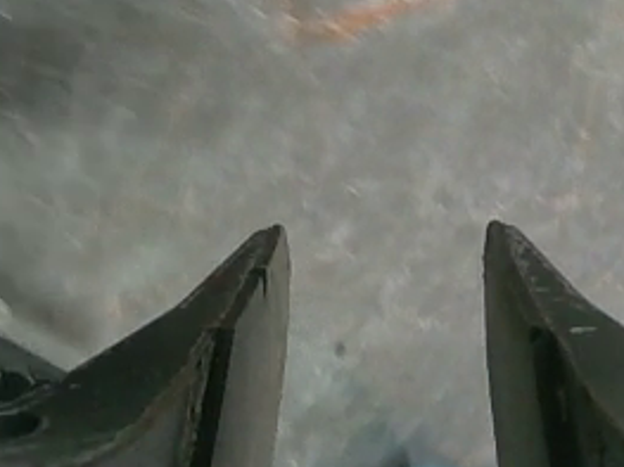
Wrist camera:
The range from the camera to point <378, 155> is 0.22 meters.
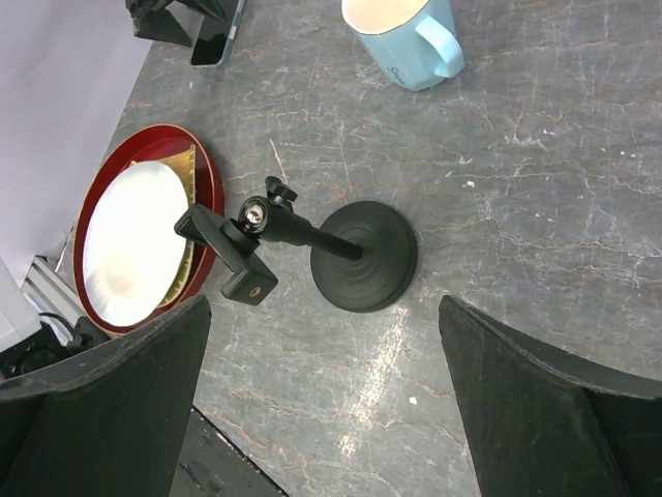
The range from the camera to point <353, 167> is 0.44 meters.
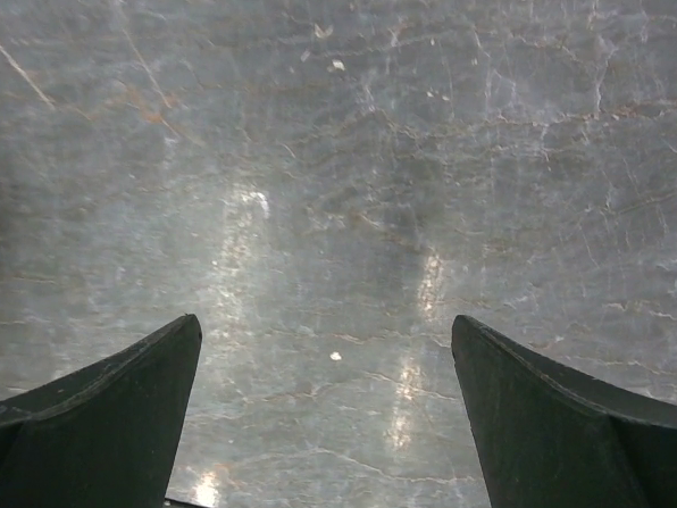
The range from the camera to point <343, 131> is 0.30 meters.
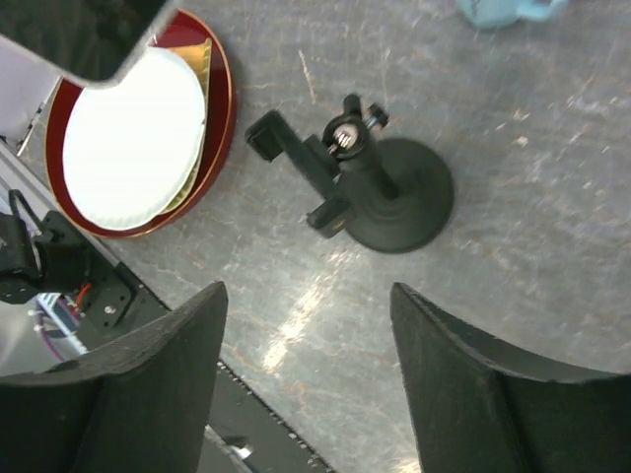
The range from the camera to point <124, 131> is 0.46 meters.
